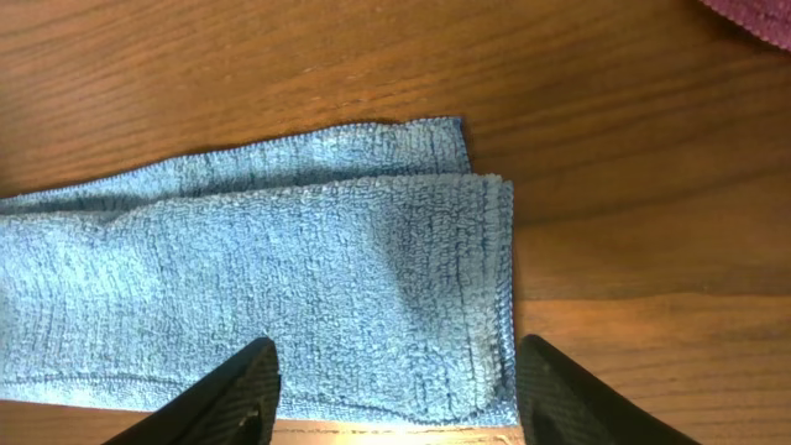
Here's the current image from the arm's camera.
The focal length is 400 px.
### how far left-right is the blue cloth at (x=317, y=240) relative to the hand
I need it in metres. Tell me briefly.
0.030m left, more or less.

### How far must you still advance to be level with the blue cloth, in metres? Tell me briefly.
About 0.071m along the axis.

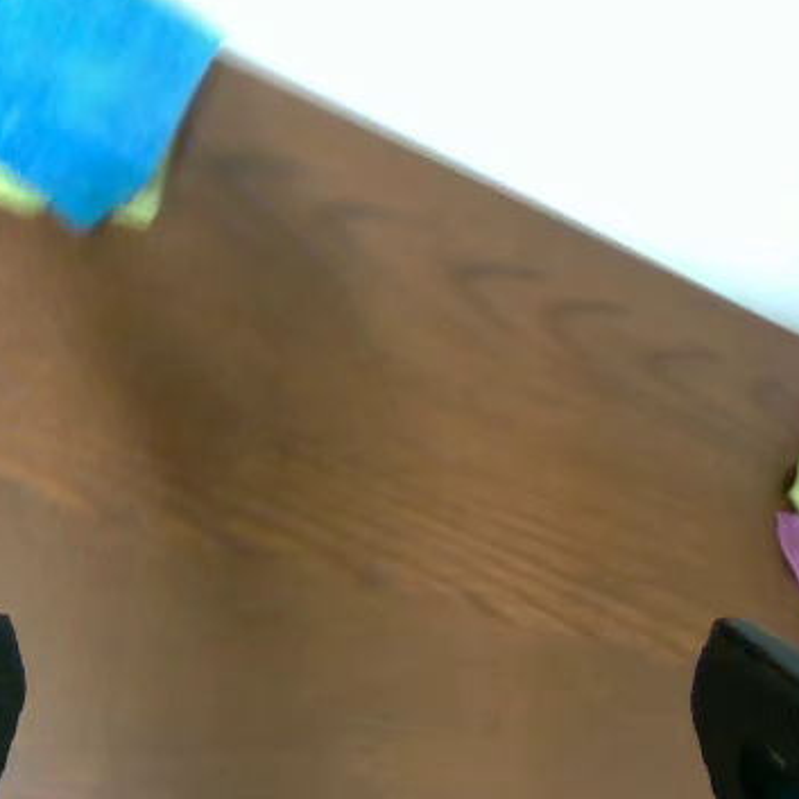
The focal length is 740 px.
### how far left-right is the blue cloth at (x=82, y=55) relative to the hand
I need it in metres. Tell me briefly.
0.158m left, more or less.

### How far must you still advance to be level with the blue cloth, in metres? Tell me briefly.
About 0.399m along the axis.

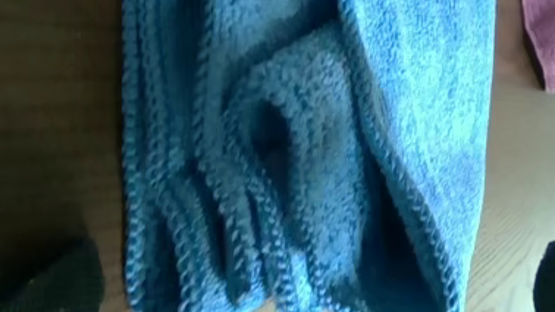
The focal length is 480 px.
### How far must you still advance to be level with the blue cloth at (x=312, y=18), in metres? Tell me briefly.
About 0.045m along the axis.

